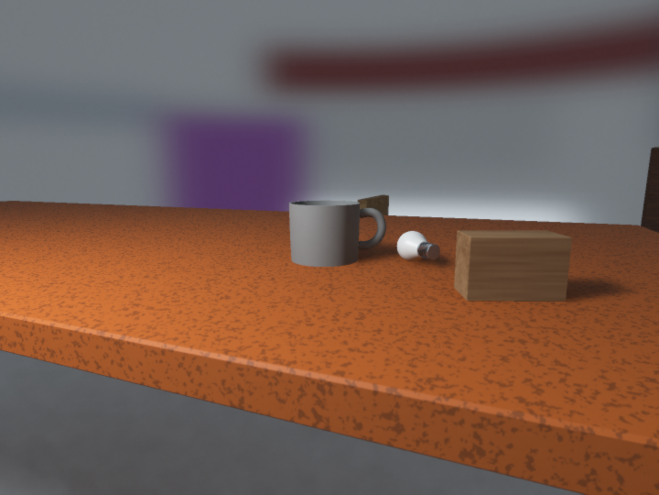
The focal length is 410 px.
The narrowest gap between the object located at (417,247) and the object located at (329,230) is 16 millimetres.
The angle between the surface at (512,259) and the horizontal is 90°.
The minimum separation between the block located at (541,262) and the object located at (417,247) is 70 millimetres.
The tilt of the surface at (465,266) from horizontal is 90°.
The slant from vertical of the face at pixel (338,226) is 1°.
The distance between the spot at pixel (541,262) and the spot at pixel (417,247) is 139 millimetres.
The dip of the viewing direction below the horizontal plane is 10°.
